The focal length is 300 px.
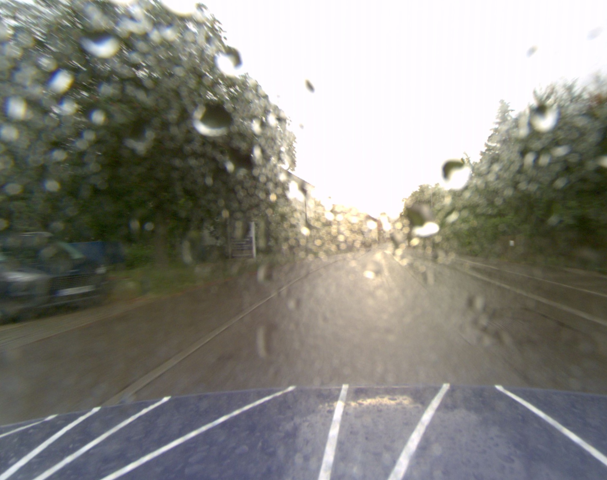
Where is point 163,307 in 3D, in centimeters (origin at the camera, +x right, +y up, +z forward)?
(-306, -150, 730)

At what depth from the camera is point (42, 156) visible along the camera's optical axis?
8851 millimetres

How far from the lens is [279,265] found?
15204 millimetres

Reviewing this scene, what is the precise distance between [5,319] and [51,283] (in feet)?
2.48

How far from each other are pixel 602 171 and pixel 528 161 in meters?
2.60

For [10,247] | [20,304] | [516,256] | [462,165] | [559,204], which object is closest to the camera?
[20,304]

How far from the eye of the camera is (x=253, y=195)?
31.9ft

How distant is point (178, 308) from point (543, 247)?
12.4 meters

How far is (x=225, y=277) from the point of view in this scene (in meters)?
10.3

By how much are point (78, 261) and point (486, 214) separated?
18.7 m

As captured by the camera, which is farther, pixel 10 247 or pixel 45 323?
pixel 10 247

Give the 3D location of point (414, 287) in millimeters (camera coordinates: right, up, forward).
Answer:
(3501, -1464, 8843)

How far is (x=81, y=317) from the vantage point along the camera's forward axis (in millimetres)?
6718

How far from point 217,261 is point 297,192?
1130 centimetres

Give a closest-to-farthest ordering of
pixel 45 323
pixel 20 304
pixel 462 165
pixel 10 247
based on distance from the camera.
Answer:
pixel 20 304, pixel 45 323, pixel 10 247, pixel 462 165

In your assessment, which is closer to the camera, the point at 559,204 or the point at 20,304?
the point at 20,304

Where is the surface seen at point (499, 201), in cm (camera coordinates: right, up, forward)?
(1257, 247, 1740)

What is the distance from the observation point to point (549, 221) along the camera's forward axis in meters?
7.64

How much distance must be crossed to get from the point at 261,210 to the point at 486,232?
12.8 m

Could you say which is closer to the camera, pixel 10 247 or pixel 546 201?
pixel 10 247

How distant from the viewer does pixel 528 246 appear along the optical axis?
1130cm

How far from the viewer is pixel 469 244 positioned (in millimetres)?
19152

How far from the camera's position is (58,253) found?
7.51 meters
